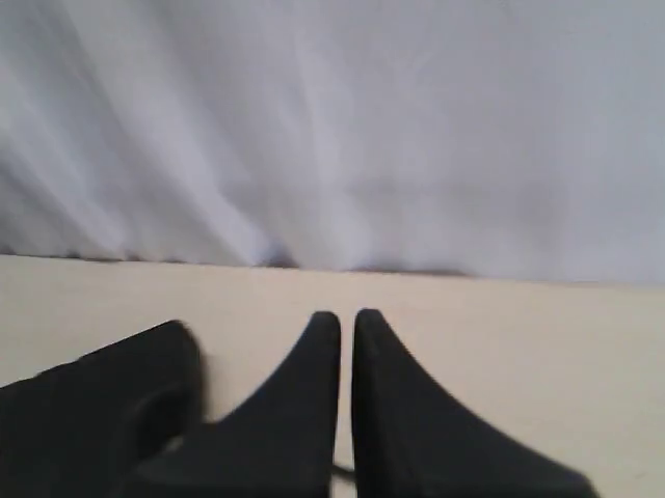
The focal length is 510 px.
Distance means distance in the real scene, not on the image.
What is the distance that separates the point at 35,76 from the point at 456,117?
0.416 metres

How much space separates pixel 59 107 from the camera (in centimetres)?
53.7

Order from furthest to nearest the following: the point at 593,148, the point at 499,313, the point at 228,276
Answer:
1. the point at 228,276
2. the point at 499,313
3. the point at 593,148

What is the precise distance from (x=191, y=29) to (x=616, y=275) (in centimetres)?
43.2

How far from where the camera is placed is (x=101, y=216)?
2.103 ft

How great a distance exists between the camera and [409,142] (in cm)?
43.6

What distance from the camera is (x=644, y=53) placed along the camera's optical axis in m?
0.334

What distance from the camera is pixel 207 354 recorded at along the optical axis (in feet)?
1.778

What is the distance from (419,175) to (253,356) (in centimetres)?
24.9

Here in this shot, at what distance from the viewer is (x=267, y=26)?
1.331ft

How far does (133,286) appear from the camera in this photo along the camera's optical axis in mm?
657

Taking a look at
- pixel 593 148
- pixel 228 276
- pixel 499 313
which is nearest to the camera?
pixel 593 148

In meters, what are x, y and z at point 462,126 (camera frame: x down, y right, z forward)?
(-0.082, 0.105, 0.410)

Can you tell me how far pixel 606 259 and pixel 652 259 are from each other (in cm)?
3.5

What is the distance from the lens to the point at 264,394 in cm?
7.8

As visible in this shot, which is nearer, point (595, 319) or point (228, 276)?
point (595, 319)

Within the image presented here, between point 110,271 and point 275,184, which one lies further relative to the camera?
point 110,271

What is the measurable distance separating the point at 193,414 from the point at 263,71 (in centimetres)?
31.2

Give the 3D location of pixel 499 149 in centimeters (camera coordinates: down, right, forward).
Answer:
(-6.3, 13.5, 41.5)

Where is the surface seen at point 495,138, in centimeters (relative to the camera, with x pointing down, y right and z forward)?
(-7.1, 13.0, 40.9)

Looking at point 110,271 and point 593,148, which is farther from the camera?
point 110,271

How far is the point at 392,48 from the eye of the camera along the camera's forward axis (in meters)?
0.385

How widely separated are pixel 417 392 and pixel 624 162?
38.0 centimetres
